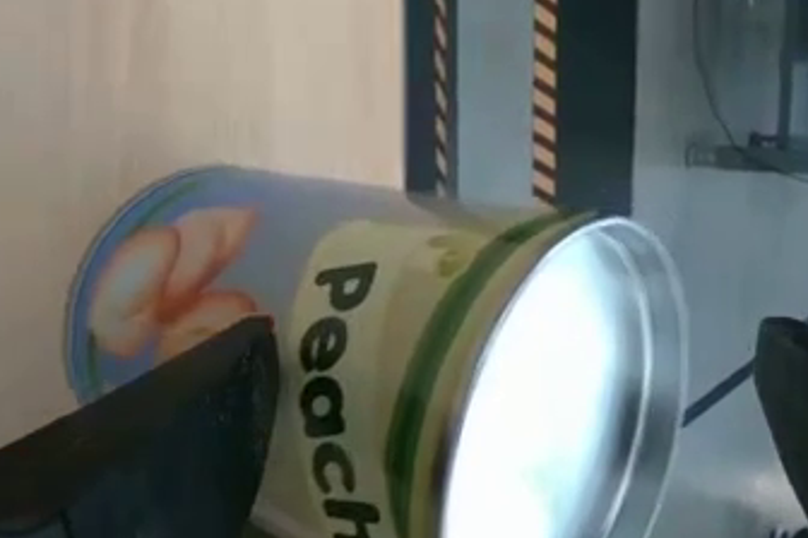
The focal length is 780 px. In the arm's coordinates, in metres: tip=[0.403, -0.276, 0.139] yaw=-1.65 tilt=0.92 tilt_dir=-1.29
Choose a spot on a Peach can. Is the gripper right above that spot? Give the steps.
Peach can: pixel (390, 411)
Going straight down, the gripper lands at: (530, 343)
Error right in the image ≈ -0.020 m
Error up in the image ≈ -0.007 m
Image right, in the arm's axes = (cos(yaw), sin(yaw)) = (cos(-1.65), sin(-1.65)) = (-0.079, -0.997)
Image up, in the arm's axes = (-sin(yaw), cos(yaw)) = (0.997, -0.079)
Move = error right * image right + error up * image up = -0.020 * (-0.079, -0.997) + (-0.007) * (0.997, -0.079) = (-0.005, 0.020) m
Goal = tip + move = (0.403, -0.276) + (-0.005, 0.020) = (0.398, -0.256) m
Length of the move = sqrt((-0.005)^2 + 0.020^2) = 0.021 m
Lined up (within 0.02 m)? 0.021 >= 0.02, so no
